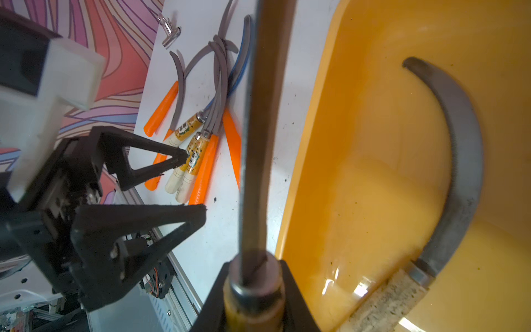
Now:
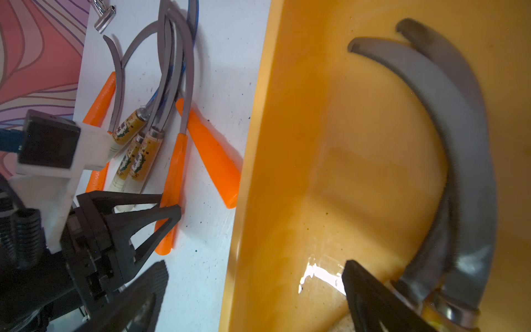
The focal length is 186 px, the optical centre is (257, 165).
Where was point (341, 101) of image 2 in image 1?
[373, 113]
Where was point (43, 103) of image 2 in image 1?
[117, 104]
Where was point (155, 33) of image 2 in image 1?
[213, 51]
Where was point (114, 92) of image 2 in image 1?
[175, 97]
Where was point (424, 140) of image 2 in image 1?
[443, 147]
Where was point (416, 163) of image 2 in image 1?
[435, 166]
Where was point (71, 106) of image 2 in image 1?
[136, 107]
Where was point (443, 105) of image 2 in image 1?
[459, 120]
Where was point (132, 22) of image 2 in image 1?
[194, 41]
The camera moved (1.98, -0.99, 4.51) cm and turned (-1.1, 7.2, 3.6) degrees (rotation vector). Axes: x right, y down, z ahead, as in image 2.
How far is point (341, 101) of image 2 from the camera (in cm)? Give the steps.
Same point in image 1: (373, 113)
Lens distortion: small
With the camera's turn undone = (373, 113) rotated by (1.1, -7.2, -3.6) degrees = (340, 107)
Shift in y = 107 - 101 = 6 px, too small to triangulate
Estimated depth ≈ 14.1 cm
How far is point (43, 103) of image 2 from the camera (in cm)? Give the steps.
Same point in image 1: (117, 104)
Lens distortion: small
With the camera's turn undone = (117, 104) rotated by (1.1, -7.2, -3.6) degrees = (71, 104)
Shift in x = 71 - 43 = 28 px
Pixels from centre = 71 - 257 = -186 px
Depth = (focal length * move right - pixels from centre * move ahead) / shift = (186 * 1.98 - (-186) * 4.51) / 28 = (368.28 - (-838.86)) / 28 = 1207.14 / 28 = 43.1 cm
